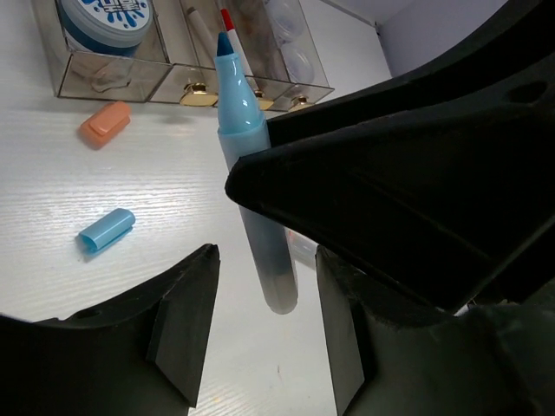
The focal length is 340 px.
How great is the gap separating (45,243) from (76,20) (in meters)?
0.168

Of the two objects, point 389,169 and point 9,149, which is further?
point 9,149

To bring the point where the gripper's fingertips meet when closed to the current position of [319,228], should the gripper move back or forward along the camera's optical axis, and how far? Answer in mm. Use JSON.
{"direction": "back", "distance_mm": 46}

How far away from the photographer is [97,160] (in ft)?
0.953

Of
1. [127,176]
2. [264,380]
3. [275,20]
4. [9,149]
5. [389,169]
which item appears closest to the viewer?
[389,169]

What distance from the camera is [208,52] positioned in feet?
1.334

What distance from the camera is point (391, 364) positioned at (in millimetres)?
55

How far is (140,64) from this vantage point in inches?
10.80

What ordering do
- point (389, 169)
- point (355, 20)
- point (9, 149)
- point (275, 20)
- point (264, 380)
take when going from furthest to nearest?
point (355, 20), point (275, 20), point (264, 380), point (9, 149), point (389, 169)

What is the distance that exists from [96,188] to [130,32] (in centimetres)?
12.9

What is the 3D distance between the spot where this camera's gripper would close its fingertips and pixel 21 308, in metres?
0.196

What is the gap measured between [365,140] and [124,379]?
76mm

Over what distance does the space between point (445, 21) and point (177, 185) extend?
71.4 cm

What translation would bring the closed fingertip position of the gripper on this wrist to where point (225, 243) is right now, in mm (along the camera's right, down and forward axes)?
(-51, 16, 203)

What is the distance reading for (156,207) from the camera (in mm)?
314

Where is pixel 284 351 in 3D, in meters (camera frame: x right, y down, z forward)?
(0.004, 0.148, 0.363)

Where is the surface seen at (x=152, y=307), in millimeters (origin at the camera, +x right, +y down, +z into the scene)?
(-30, 22, 78)

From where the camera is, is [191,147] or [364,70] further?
[364,70]

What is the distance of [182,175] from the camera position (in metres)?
0.342

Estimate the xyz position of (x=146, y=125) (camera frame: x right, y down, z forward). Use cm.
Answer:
(-13.1, -8.6, 33.0)

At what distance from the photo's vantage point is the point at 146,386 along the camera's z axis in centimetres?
7.0

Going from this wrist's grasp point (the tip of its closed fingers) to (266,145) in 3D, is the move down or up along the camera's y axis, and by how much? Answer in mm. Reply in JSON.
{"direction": "up", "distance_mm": 37}

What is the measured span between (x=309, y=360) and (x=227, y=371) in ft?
0.350

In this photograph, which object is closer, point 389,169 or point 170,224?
point 389,169

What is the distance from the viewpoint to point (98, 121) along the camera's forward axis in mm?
285

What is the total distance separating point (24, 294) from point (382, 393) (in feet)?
0.861

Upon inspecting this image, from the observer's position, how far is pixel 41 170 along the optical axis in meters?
0.261
